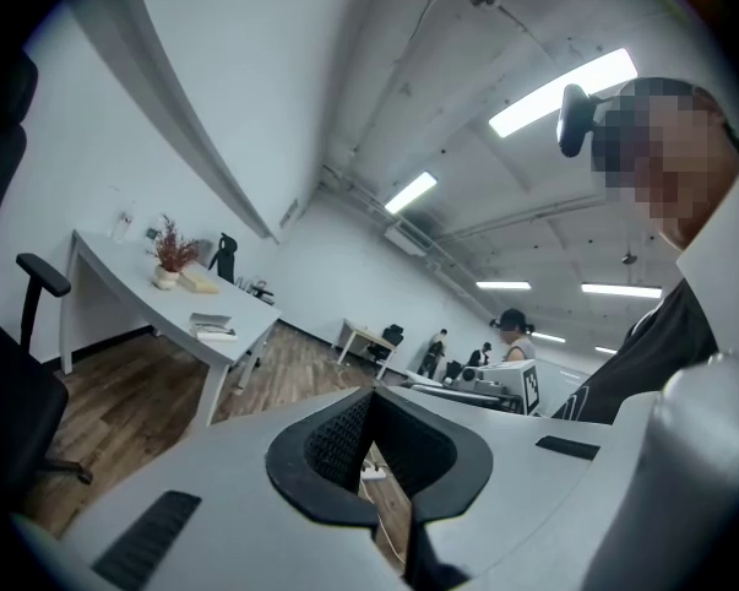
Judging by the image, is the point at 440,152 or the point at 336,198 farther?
the point at 336,198

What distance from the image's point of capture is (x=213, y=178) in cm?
104.0

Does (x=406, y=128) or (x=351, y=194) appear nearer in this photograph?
(x=406, y=128)

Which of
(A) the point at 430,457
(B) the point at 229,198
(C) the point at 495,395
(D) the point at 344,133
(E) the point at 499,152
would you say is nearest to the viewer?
(A) the point at 430,457

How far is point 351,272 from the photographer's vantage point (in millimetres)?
4047

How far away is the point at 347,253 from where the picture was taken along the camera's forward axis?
3.996 metres

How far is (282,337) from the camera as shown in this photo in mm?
3028

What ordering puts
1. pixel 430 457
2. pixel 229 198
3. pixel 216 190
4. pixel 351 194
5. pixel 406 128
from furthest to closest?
pixel 351 194, pixel 406 128, pixel 229 198, pixel 216 190, pixel 430 457

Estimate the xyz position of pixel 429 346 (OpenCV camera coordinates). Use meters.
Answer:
(1.607, 1.362, 4.735)

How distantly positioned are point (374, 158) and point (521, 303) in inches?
226.87

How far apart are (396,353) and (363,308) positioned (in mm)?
1448

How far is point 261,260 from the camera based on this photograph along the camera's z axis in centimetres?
316.9

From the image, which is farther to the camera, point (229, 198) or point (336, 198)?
point (336, 198)

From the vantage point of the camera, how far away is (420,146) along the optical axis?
2.083 meters

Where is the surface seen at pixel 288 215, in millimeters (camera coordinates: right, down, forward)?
(-1393, -1392, 2906)

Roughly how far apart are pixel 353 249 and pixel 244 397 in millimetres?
3433

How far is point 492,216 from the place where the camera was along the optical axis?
8.763 feet

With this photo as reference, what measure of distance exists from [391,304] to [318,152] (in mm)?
3389

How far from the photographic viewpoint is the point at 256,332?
77.1 centimetres

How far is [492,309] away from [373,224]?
13.707ft

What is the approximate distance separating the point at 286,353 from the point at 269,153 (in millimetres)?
2473

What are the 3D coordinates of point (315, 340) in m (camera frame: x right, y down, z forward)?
(-1.152, 0.959, 3.812)

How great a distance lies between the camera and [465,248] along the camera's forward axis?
405.1 centimetres
